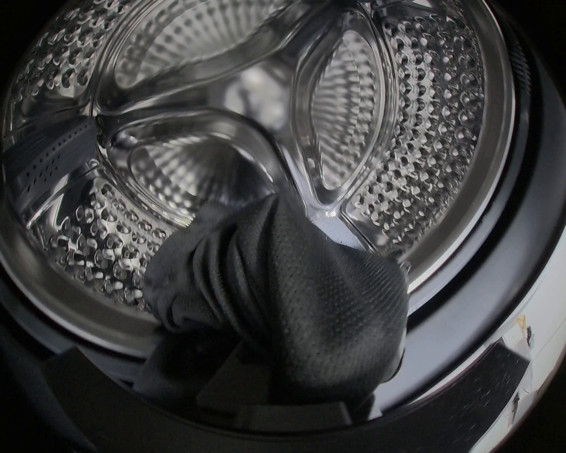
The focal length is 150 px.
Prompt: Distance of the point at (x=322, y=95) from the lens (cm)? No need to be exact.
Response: The point at (x=322, y=95) sits about 18 cm away.

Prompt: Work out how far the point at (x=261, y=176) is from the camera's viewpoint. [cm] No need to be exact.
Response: Roughly 24 cm from the viewpoint.

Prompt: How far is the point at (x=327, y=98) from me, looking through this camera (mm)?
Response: Depth: 188 mm.

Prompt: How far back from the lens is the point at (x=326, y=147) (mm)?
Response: It's 242 mm away.

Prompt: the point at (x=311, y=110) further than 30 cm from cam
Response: No

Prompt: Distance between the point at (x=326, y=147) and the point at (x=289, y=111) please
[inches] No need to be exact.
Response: About 4 in, straight-line.

